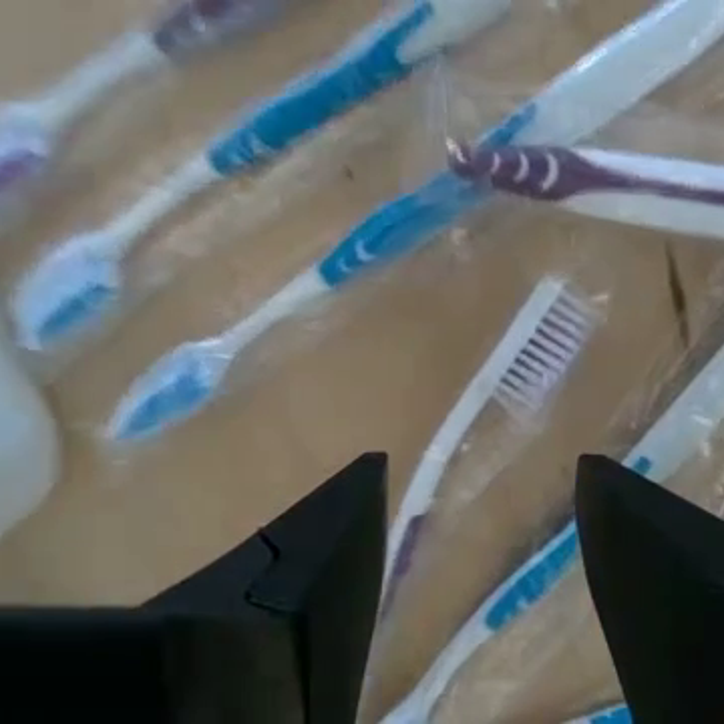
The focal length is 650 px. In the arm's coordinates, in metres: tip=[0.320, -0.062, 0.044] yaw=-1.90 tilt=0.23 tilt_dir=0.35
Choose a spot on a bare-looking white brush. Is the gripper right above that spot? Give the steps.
Bare-looking white brush: pixel (473, 403)
Spot straight below the gripper: (491, 415)
Offset right in the picture ≈ -0.004 m
Offset up in the picture ≈ 0.003 m
Picture right, in the arm's axes = (cos(yaw), sin(yaw)) = (cos(-1.90), sin(-1.90)) = (-0.323, -0.946)
Picture up, in the arm's axes = (-sin(yaw), cos(yaw)) = (0.946, -0.323)
Move = offset right × picture right + offset up × picture up = -0.004 × (-0.323, -0.946) + 0.003 × (0.946, -0.323) = (0.004, 0.003) m
New position = tip + move = (0.320, -0.062) + (0.004, 0.003) = (0.324, -0.059) m
Length of the move = √(0.004² + 0.003²) = 0.005 m
Lined up (within 0.02 m)? 0.005 < 0.02, so yes
